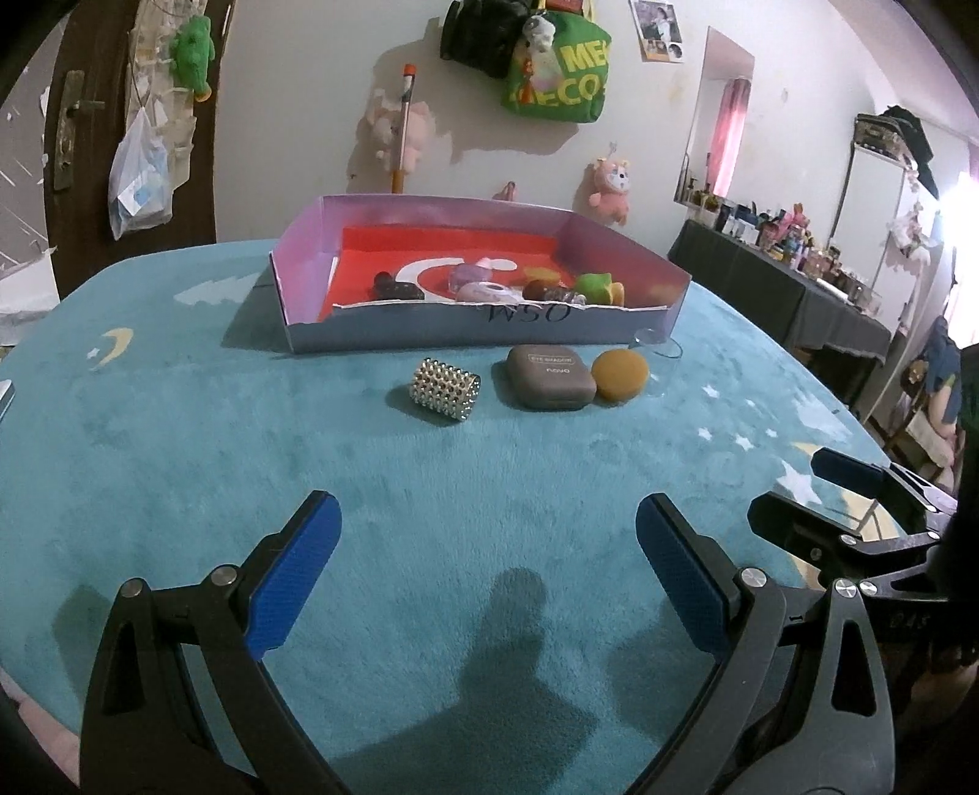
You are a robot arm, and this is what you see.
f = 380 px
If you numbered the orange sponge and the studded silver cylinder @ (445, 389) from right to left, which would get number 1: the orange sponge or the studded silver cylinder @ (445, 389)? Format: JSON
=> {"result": "the orange sponge"}
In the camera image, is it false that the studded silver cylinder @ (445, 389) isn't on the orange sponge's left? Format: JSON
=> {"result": "yes"}
